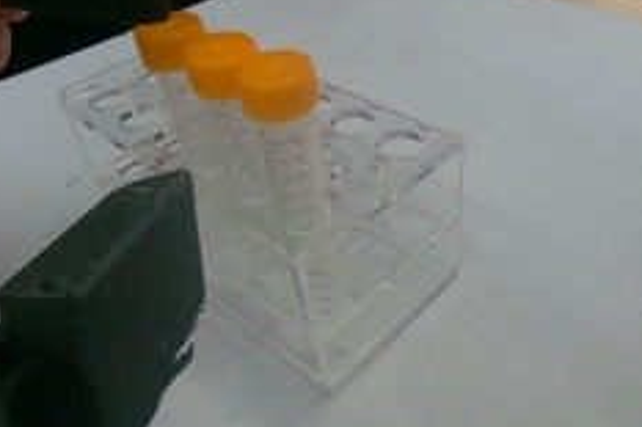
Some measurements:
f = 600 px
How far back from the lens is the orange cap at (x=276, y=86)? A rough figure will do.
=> 151 mm
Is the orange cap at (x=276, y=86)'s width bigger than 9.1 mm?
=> Yes
